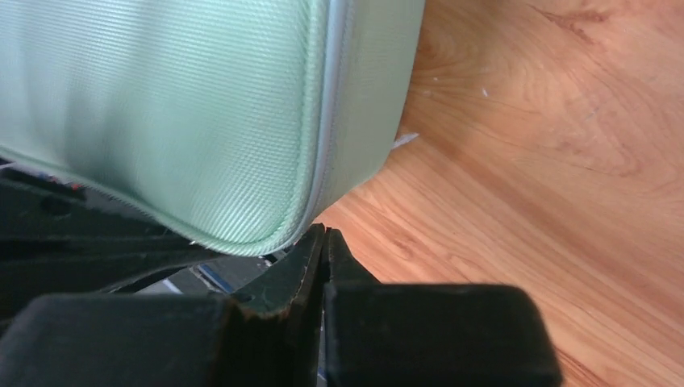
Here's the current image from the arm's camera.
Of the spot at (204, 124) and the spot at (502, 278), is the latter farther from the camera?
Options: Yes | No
Yes

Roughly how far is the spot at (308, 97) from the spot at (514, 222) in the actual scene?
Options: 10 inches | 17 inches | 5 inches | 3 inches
5 inches

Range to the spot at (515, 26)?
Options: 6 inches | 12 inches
6 inches

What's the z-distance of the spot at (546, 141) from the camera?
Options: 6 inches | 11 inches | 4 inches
6 inches

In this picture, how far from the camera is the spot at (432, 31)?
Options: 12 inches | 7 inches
7 inches

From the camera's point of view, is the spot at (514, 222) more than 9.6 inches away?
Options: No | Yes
No

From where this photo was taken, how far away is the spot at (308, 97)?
4 inches

